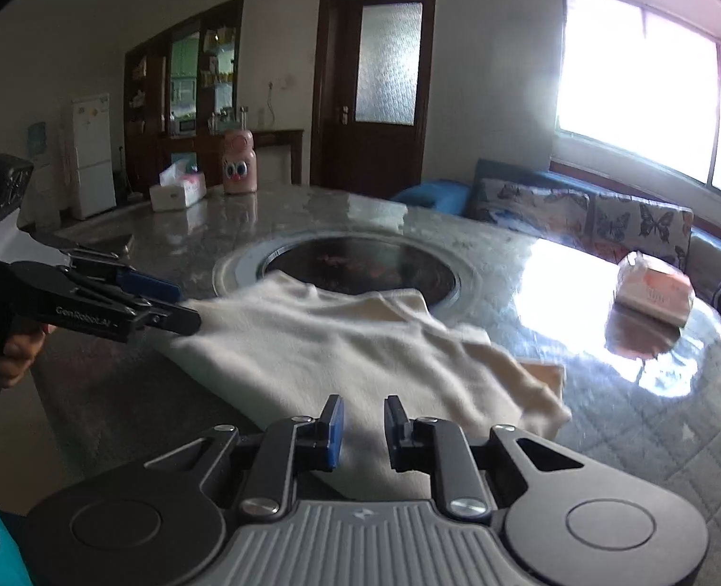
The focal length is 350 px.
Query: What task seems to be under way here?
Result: Folding or spreading out a cloth
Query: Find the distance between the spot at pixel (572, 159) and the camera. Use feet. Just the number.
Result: 6.8
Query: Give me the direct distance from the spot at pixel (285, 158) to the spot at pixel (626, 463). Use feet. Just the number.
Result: 8.8
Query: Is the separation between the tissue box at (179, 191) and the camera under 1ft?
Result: no
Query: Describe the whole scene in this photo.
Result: A pale cloth lies crumpled on a shiny dark table with a round dark panel in its middle, and a black gripper at the left is at the edge of the cloth. Another pair of black gripper jaws points in from the bottom of the view. Behind the table are a blue sofa with patterned cushions, a bright window, a dark wooden door and a white fridge.
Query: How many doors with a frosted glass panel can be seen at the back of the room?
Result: One
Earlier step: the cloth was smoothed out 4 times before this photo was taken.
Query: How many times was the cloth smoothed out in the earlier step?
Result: The cloth was smoothed out 4 times.
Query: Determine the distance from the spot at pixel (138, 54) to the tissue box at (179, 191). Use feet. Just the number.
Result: 14.7
